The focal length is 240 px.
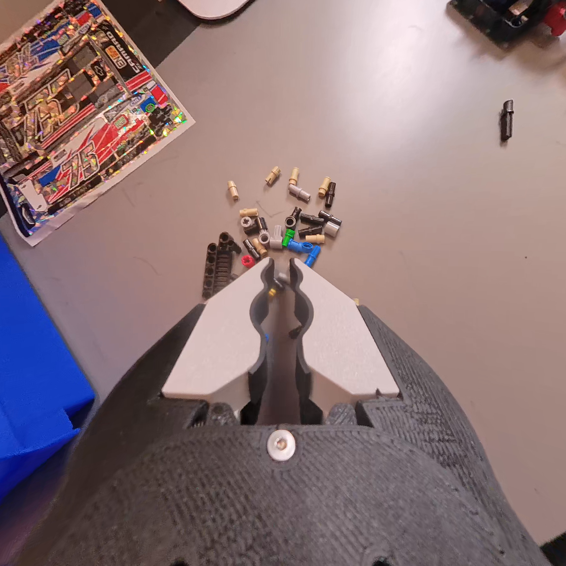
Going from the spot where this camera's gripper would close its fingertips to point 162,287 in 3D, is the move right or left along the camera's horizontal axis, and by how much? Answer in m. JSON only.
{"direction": "left", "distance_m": 0.086}

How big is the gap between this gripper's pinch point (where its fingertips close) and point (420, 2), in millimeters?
213

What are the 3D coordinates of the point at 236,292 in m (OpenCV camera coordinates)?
(-0.020, 0.004, 0.103)

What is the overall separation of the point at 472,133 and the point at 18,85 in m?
0.377

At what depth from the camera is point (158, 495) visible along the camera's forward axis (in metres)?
0.043

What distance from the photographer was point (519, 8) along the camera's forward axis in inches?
5.85

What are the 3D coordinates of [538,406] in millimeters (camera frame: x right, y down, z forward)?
(139, 67, 129)

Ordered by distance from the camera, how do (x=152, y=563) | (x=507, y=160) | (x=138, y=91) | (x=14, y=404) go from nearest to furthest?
(x=152, y=563) < (x=14, y=404) < (x=507, y=160) < (x=138, y=91)

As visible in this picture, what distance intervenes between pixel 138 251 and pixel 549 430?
0.902 feet

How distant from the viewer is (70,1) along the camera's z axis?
221 mm

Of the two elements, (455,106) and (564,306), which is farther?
(455,106)

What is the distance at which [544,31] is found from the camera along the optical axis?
156mm

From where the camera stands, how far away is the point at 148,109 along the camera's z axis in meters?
0.192

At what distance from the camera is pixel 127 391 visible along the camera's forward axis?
0.064m

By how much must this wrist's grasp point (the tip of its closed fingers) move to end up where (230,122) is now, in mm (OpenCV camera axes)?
(-40, -107, 28)

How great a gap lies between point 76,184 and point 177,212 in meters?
0.092

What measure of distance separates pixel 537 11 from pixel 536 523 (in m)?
0.296

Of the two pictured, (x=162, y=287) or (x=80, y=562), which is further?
(x=162, y=287)

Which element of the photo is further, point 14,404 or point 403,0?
point 403,0

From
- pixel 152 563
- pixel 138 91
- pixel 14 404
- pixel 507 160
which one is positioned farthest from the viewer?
pixel 138 91

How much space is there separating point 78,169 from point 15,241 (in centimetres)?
7.7

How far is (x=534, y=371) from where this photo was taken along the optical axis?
132 mm

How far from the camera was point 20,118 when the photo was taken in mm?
209

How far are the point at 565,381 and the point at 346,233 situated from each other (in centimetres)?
14.4

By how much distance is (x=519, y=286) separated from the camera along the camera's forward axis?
139 millimetres

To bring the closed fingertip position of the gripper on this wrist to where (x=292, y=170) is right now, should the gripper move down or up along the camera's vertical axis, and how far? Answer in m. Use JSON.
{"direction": "up", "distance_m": 0.065}

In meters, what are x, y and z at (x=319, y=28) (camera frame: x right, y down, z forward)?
(0.028, -0.193, 0.180)
